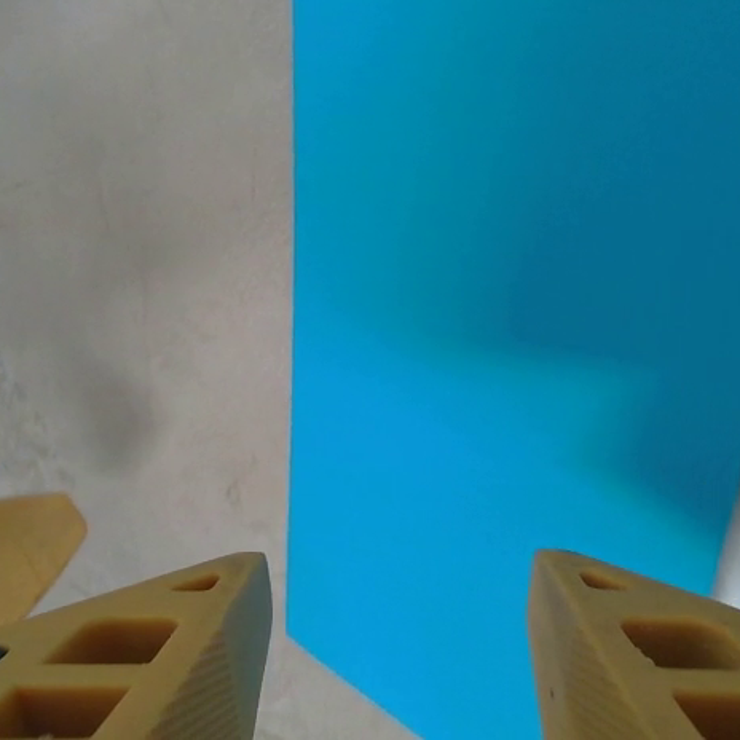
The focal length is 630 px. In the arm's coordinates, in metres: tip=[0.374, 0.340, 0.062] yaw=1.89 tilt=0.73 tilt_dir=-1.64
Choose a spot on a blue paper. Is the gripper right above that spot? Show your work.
Blue paper: pixel (562, 169)
Where the gripper would land: (531, 494)
Gap right in the picture ≈ 0.003 m
Gap up in the picture ≈ 0.061 m
Picture right, in the arm's axes = (cos(yaw), sin(yaw)) = (cos(1.89), sin(1.89)) = (-0.314, 0.949)
Picture up, in the arm's axes = (-sin(yaw), cos(yaw)) = (-0.949, -0.314)
Move = gap right × picture right + gap up × picture up = 0.003 × (-0.314, 0.949) + 0.061 × (-0.949, -0.314) = (-0.059, -0.016) m
Target = tip + move = (0.374, 0.340) + (-0.059, -0.016) = (0.315, 0.324) m
Distance to move = √((-0.059)² + (-0.016)²) = 0.061 m
Lined up (within 0.02 m)? 0.061 ≥ 0.02, so no
